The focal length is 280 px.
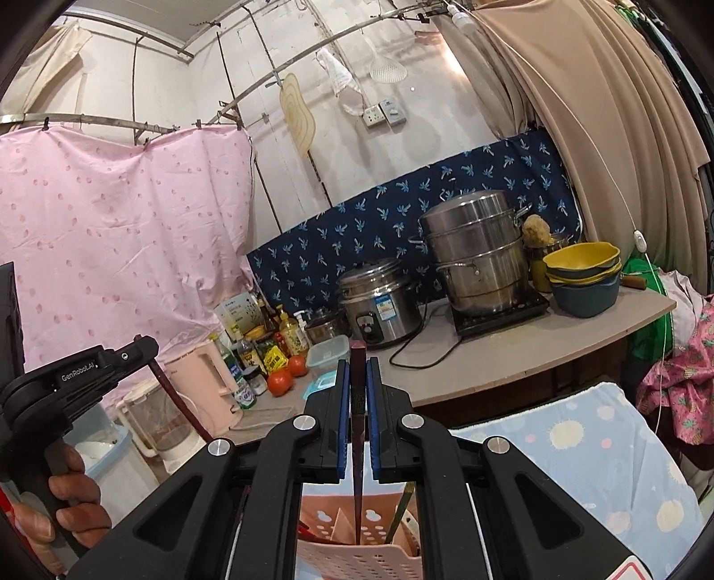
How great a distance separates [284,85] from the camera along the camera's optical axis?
874 mm

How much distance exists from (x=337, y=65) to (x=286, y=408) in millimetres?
1200

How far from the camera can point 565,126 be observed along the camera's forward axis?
2.071 ft

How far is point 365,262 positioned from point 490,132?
0.81 metres

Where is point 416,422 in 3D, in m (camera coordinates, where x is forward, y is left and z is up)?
(0.074, -0.017, -0.036)

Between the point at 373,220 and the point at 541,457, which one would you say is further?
the point at 373,220

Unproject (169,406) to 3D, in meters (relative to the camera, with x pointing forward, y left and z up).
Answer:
(0.635, 0.561, -0.314)

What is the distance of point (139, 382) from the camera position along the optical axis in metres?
0.60

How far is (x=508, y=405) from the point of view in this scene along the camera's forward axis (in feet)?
1.99

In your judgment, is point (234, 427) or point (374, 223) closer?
point (234, 427)

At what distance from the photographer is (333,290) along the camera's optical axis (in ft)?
4.02

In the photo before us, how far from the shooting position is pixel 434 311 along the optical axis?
104.8 cm

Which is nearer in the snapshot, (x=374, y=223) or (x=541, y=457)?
(x=541, y=457)

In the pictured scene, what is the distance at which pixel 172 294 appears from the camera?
0.82 m

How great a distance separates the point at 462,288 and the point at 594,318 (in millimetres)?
381

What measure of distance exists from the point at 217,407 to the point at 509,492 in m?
0.76

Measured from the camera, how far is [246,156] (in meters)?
1.17
